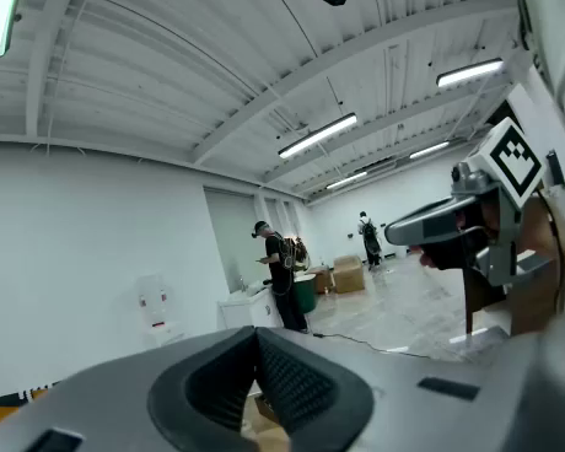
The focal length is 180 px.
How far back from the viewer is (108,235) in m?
1.364

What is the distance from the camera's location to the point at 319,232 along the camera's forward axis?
19.461 ft

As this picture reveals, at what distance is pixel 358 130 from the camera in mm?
3374

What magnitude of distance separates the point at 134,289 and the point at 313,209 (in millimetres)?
5331

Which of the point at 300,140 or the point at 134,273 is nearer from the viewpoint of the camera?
the point at 134,273

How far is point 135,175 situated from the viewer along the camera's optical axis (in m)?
1.799

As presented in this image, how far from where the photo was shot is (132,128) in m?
1.572

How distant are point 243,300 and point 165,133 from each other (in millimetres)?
2332

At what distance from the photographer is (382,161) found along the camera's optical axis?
5.218 m

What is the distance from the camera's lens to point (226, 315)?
226.5 centimetres

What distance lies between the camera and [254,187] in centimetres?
419.3

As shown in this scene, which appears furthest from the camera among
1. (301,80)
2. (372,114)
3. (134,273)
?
(372,114)

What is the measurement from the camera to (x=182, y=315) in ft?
5.903

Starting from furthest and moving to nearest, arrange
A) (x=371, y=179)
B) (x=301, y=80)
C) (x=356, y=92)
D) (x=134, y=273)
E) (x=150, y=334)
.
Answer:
(x=371, y=179) > (x=356, y=92) > (x=301, y=80) > (x=134, y=273) > (x=150, y=334)

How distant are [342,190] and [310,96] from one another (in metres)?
3.699

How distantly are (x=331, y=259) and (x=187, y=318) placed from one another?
4778mm

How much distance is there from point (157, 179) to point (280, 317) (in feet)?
8.593

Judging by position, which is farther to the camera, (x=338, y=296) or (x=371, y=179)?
(x=371, y=179)

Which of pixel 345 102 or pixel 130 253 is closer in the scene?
pixel 130 253

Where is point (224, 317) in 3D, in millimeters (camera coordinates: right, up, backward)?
(-778, -1264, -2285)

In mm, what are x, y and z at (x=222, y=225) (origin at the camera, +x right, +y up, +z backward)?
(-1032, 16, -3109)

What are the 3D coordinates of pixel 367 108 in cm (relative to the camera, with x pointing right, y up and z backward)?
(148.6, 197.9, -281.1)

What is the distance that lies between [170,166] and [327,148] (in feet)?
9.570
